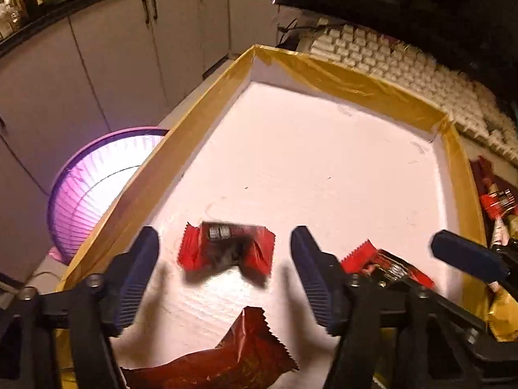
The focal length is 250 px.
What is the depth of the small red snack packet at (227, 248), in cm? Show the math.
Real size ≈ 5.0 cm
Edge pixels: (181, 245), (273, 251)
Size in the image = √((273 − 181)² + (251 − 245)²) = 92 px
Distance from the camera = focal length × real size / size in the image = 250 × 5.0 / 92 = 13.6 cm
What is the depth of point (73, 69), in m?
0.68
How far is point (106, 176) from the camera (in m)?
0.40
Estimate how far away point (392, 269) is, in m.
0.11
